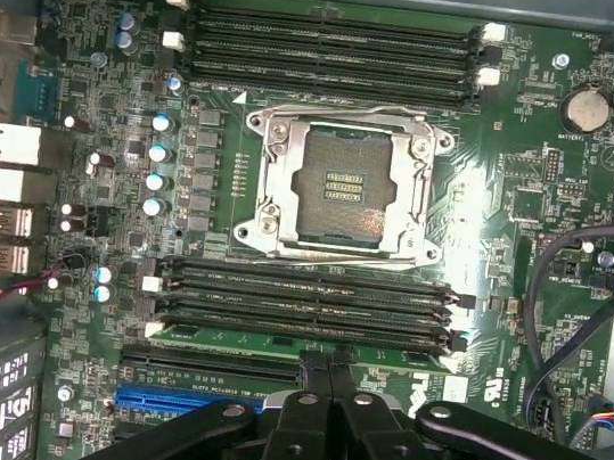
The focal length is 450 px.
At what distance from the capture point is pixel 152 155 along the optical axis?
217mm

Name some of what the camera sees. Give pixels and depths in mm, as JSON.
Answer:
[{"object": "CPU socket", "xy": [337, 181], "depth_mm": 220}, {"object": "ram", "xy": [286, 344], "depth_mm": 210}, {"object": "motherboard", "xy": [514, 177], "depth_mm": 221}]

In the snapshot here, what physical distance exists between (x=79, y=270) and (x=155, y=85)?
101 millimetres

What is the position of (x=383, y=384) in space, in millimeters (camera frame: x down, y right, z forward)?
(78, 39, 227)

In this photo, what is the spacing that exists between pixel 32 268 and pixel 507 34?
0.260 metres

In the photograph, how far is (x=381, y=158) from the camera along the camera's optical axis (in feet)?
0.720

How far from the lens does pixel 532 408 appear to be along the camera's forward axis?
22.2cm

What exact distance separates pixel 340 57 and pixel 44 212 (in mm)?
165

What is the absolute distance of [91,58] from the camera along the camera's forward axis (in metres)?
0.223

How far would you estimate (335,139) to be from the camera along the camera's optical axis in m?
0.220

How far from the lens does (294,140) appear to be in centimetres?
21.6

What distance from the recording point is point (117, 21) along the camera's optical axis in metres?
0.221

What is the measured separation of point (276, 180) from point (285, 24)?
0.252 ft

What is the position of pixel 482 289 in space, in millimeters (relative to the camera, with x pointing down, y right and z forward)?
(30, 88, 224)

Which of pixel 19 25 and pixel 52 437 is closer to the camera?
pixel 19 25

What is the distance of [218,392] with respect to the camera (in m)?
0.228

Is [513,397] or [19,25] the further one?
[513,397]
